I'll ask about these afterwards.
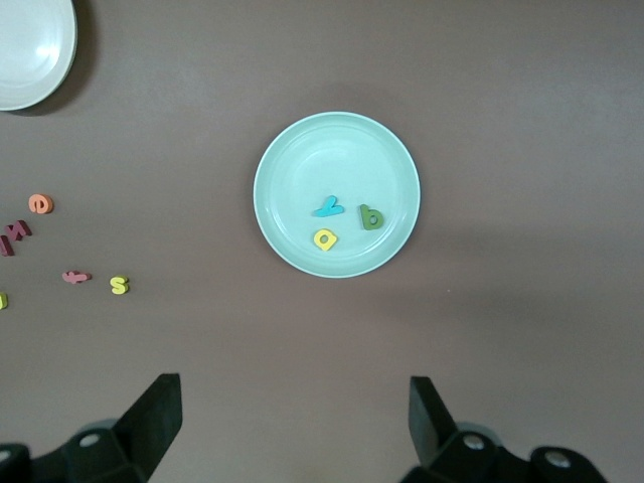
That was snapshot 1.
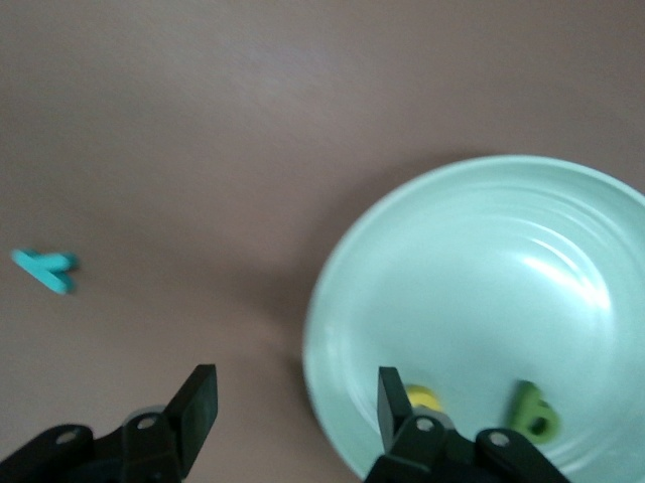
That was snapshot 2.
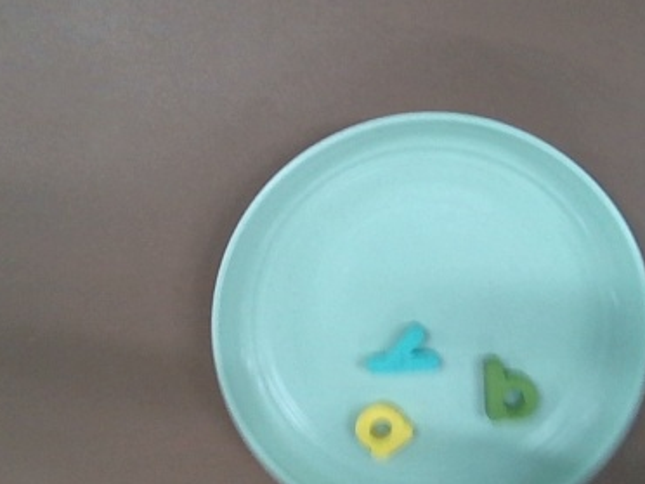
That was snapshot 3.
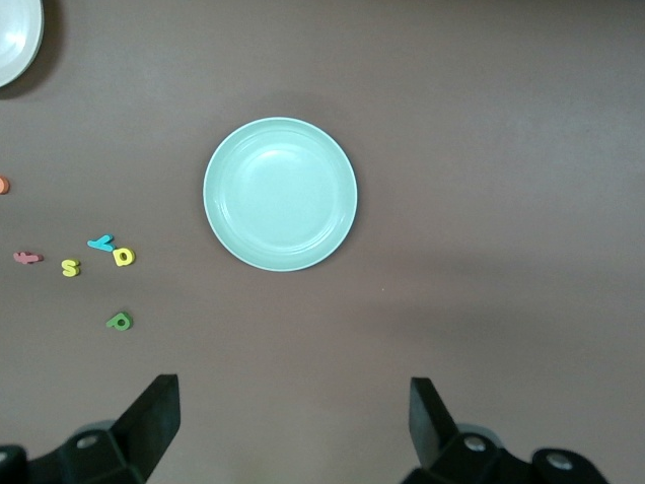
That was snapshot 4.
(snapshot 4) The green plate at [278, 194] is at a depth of 52.7 centimeters.
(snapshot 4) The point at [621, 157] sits 51.9 centimeters from the camera.
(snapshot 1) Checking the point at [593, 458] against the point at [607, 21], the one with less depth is the point at [607, 21].
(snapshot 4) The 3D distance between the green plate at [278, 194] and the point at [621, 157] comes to 46.1 centimeters.
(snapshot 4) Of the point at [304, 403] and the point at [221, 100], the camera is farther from the point at [304, 403].
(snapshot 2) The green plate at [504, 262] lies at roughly 20.7 centimeters from the camera.
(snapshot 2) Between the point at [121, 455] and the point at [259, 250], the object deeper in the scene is the point at [259, 250].
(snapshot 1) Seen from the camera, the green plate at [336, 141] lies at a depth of 46.7 centimeters.
